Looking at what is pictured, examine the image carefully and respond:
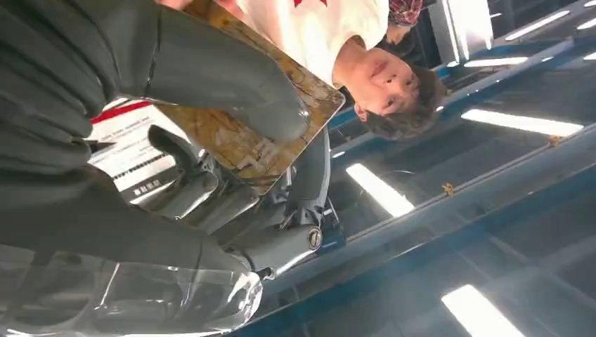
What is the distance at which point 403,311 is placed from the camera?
2205 millimetres

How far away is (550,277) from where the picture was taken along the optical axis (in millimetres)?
1935

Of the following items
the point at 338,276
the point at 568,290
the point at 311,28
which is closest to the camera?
the point at 311,28

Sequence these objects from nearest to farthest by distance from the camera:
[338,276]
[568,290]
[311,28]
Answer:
[311,28] → [568,290] → [338,276]

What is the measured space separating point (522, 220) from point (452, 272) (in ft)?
2.335

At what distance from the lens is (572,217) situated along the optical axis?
2.206 meters

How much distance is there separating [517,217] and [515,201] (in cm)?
14.5

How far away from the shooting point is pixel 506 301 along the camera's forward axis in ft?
6.352

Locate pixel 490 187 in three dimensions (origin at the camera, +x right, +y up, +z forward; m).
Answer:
(1.627, -0.144, 2.552)

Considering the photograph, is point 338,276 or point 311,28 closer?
point 311,28

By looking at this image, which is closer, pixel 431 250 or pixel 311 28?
pixel 311 28

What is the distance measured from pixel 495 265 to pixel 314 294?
135.5 cm

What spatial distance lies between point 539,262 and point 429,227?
78.4cm

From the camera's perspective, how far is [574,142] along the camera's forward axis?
2.445 m

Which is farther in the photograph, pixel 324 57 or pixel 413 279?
pixel 413 279

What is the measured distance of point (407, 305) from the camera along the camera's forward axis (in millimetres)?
2236

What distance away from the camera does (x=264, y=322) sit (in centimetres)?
245.7

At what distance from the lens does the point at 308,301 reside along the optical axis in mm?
2444

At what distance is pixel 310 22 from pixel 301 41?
5.5cm

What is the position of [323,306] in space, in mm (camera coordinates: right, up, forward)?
(205, -1106, 2468)

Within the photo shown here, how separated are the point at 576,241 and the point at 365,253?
146.0 centimetres

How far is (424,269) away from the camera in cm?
242.6

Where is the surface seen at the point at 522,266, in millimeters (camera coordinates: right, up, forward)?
(1550, -663, 2082)
